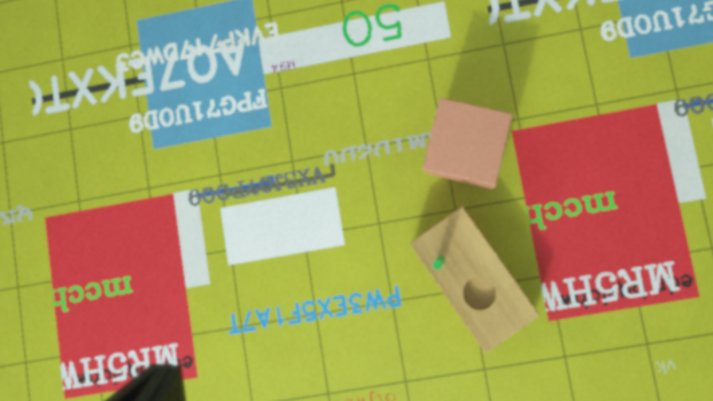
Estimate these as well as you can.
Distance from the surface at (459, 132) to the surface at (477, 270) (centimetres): 7
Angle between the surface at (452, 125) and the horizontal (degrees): 0
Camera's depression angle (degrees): 80
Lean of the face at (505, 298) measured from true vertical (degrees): 90
